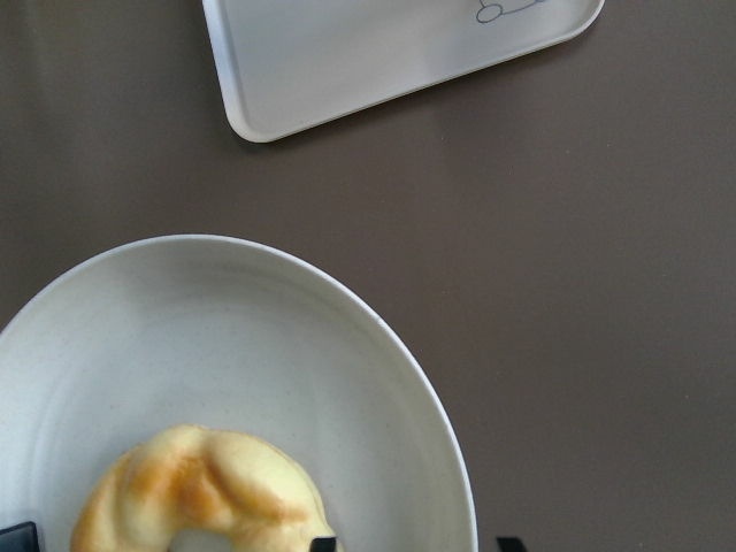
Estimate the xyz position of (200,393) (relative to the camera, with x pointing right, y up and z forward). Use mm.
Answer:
(-65, -46, 205)

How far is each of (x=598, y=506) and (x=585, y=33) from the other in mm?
337

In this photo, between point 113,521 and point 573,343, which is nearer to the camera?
point 113,521

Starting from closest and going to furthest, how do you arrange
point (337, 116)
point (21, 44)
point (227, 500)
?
point (227, 500)
point (337, 116)
point (21, 44)

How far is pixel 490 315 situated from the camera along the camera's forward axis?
0.40 metres

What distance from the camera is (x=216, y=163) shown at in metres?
0.47

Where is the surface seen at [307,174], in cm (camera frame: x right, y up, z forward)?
(-5.1, 8.3, 44.3)

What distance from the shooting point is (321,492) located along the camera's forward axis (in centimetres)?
19.9

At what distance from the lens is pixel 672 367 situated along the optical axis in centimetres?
36.5

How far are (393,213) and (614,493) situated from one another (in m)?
0.26

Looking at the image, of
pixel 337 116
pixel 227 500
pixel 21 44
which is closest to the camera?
pixel 227 500

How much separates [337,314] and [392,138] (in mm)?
257

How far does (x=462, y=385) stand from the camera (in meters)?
0.41

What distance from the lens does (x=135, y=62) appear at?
1.616 feet

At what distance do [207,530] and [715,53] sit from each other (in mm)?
407

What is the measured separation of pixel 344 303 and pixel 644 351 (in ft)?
0.88

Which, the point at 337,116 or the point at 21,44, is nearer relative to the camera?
the point at 337,116

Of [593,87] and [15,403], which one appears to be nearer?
[15,403]

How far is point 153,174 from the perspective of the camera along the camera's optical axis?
0.49 m

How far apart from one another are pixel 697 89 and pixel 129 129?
1.529 feet

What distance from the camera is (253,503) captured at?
0.18 meters

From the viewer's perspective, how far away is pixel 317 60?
0.43 m

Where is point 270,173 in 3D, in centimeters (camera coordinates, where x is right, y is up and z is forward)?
(-8.4, 8.6, 45.3)
